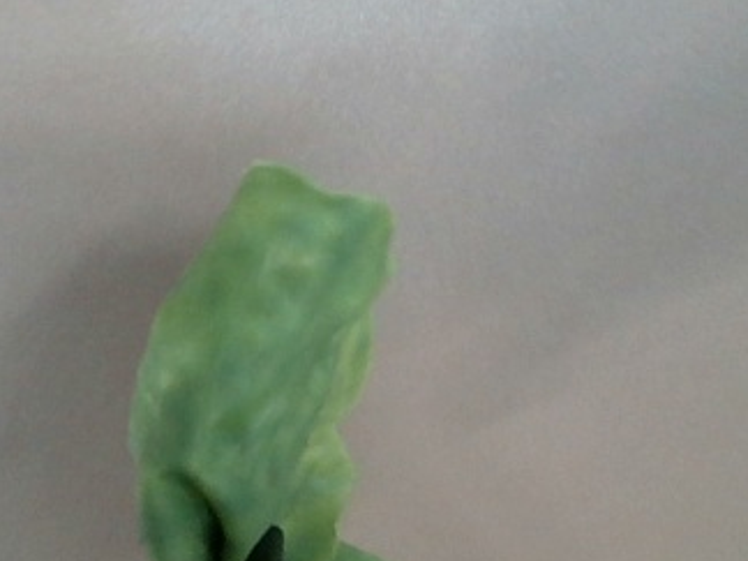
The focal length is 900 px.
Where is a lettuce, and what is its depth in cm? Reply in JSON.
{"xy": [268, 356], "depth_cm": 15.0}
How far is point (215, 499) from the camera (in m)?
0.148
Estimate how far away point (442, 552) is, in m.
0.276
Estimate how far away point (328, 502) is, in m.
0.158
